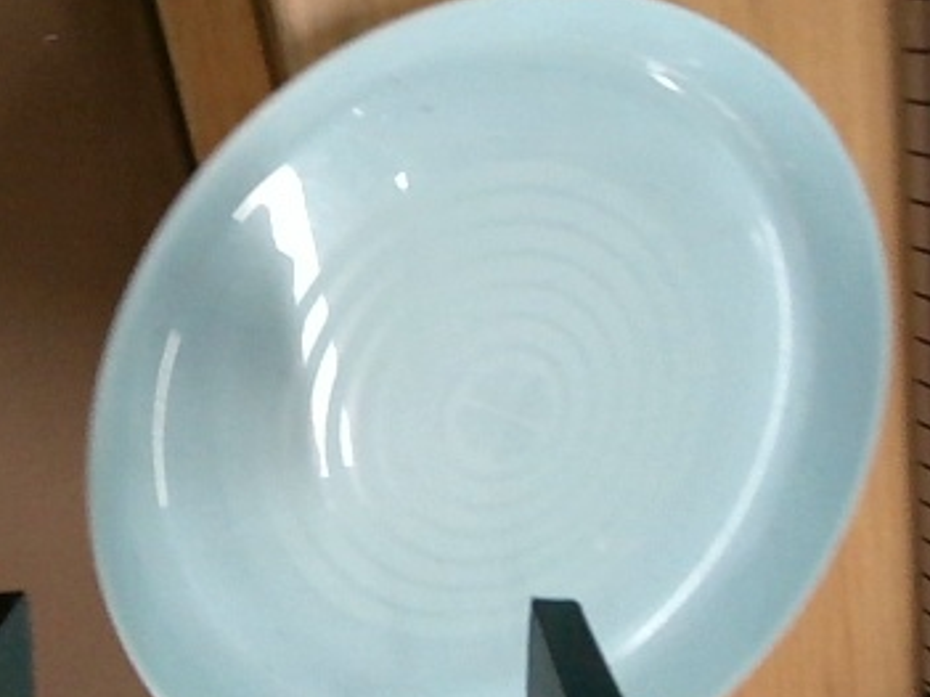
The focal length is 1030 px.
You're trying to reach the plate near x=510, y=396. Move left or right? Right
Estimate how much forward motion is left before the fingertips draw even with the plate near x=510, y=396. Approximately 0.064 meters
